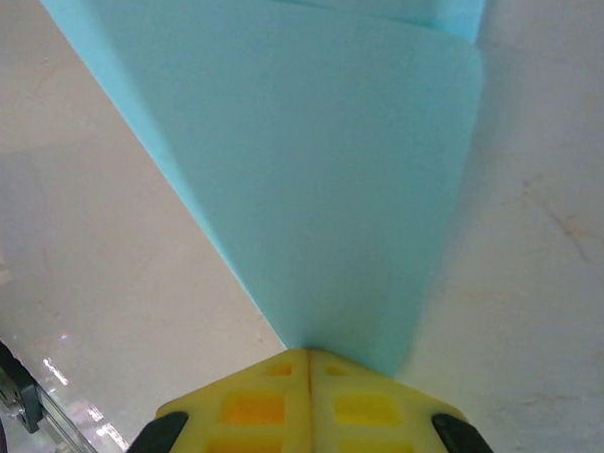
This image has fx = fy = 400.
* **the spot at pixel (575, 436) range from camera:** 6.2 cm.
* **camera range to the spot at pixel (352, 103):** 6.4 cm.
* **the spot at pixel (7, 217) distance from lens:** 18.5 cm.
